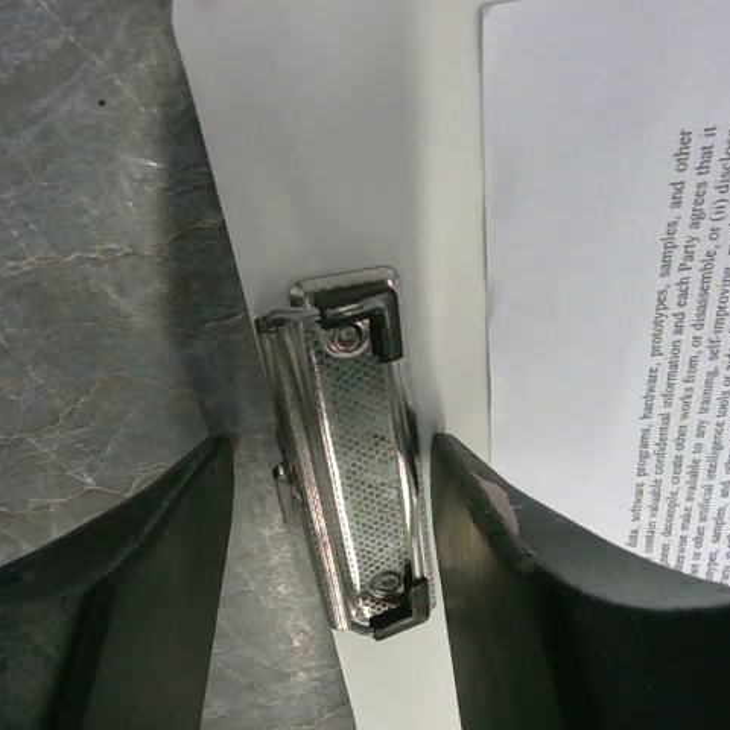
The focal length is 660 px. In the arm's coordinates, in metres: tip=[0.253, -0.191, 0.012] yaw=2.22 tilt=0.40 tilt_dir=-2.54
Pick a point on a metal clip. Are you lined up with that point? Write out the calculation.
Metal clip: pixel (347, 475)
Spot straight below the gripper: (328, 449)
Gap right in the image: about 0.004 m
Gap up in the image: about -0.004 m
Image right, in the arm's axes = (cos(yaw), sin(yaw)) = (cos(2.22), sin(2.22)) = (-0.605, 0.797)
Image up, in the arm's axes = (-sin(yaw), cos(yaw)) = (-0.797, -0.605)
Move = gap right * image right + gap up * image up = 0.004 * (-0.605, 0.797) + (-0.004) * (-0.797, -0.605) = (0.001, 0.006) m
New position = tip + move = (0.253, -0.191) + (0.001, 0.006) = (0.254, -0.185) m
Length of the move = sqrt(0.001^2 + 0.006^2) = 0.006 m
Lined up (within 0.02 m)? 0.006 < 0.02, so yes
